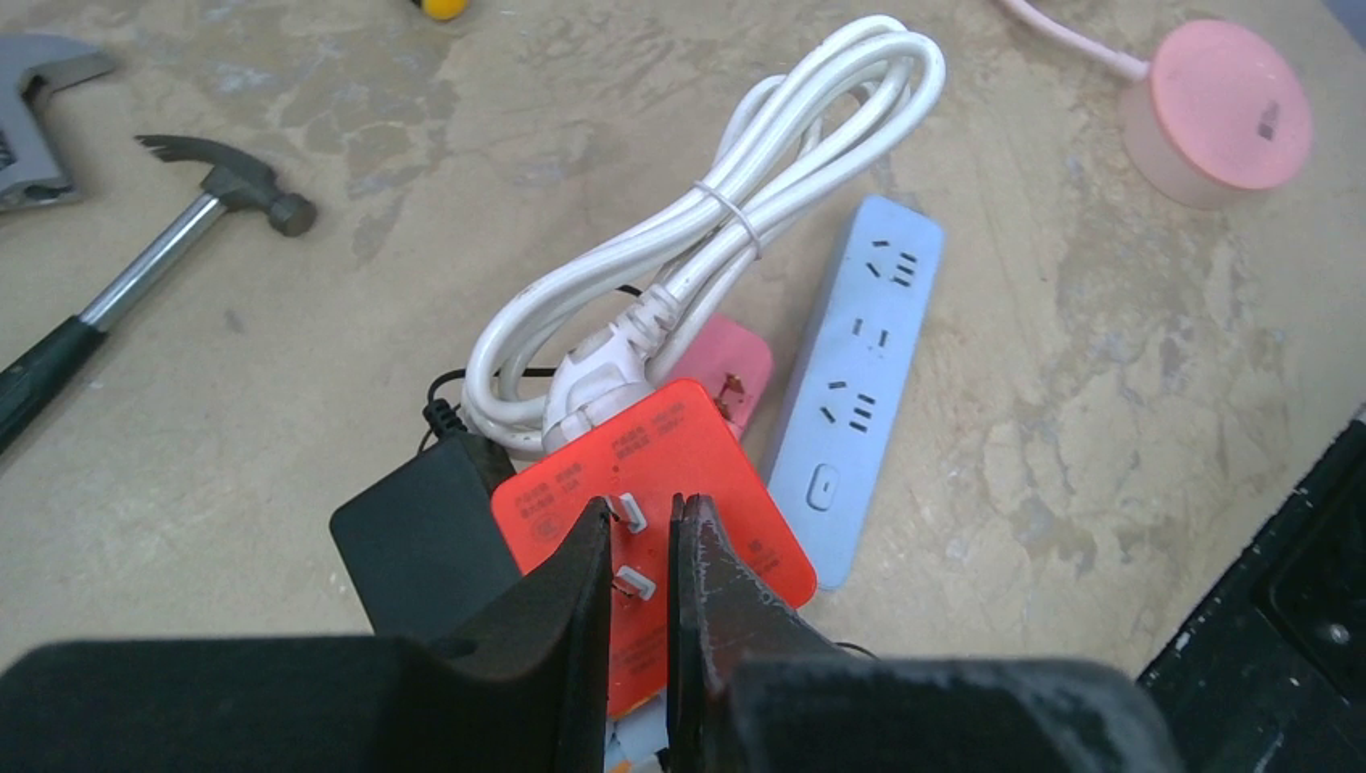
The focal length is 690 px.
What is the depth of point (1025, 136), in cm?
37.2
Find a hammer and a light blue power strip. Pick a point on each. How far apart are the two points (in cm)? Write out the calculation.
Hammer: at (239, 186), depth ≈ 26.6 cm
Light blue power strip: at (851, 371), depth ≈ 29.3 cm
Offset in the image plane ≈ 25.4 cm
Depth offset = 29.3 - 26.6 = 2.7 cm
Total distance = √(offset in the image plane² + depth offset²) = √(25.4² + 2.7²) = 25.5 cm
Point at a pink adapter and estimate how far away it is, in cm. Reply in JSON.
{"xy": [1216, 116], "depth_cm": 36.5}
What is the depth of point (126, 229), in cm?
27.0
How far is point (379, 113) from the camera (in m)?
0.301
